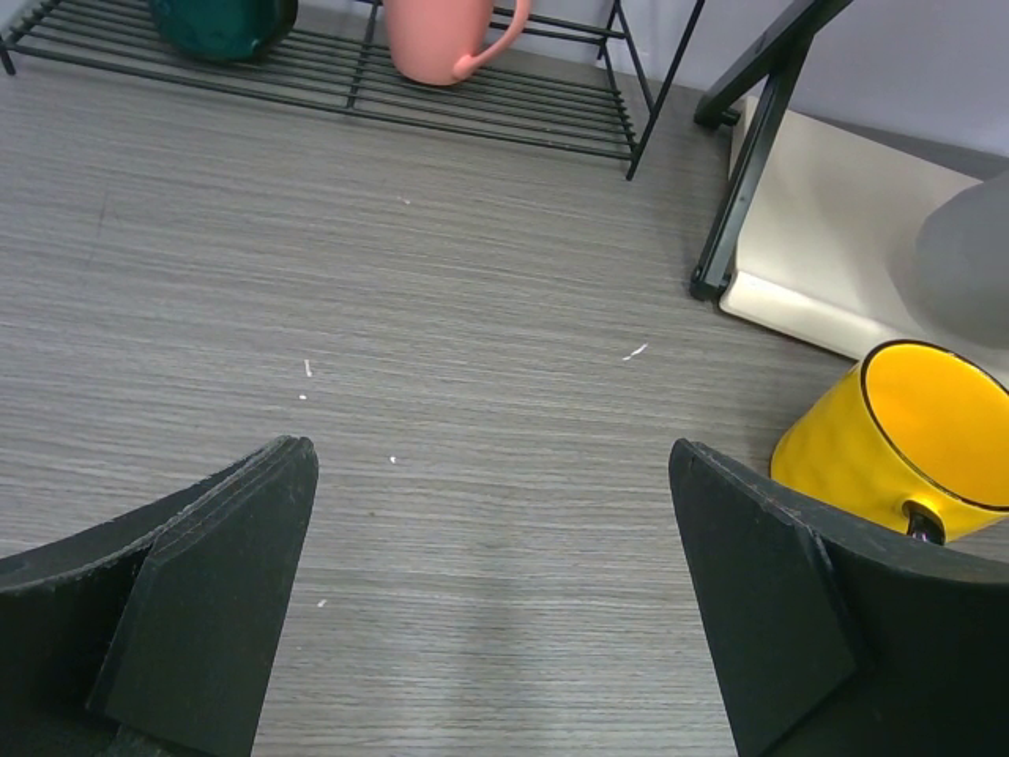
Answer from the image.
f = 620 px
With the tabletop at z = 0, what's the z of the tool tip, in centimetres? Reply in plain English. The tips are 13.6 cm up.
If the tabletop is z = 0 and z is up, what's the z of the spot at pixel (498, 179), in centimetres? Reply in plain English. It's 0.0 cm up.
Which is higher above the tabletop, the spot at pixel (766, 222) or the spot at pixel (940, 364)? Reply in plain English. It's the spot at pixel (940, 364).
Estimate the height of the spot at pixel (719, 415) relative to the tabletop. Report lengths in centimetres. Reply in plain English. It's 0.0 cm up.
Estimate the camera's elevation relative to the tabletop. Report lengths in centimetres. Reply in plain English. The camera is at 26.6 cm.
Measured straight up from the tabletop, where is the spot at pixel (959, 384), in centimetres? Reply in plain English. It's 7.4 cm up.
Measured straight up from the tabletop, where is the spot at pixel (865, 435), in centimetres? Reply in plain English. Its height is 7.4 cm.
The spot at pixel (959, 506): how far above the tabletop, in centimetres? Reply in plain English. It's 7.9 cm up.
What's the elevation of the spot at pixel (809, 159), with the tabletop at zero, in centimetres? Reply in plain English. Its height is 2.6 cm.
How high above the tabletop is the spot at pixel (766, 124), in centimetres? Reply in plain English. It's 8.4 cm up.
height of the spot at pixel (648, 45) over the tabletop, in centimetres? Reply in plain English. Its height is 1.9 cm.
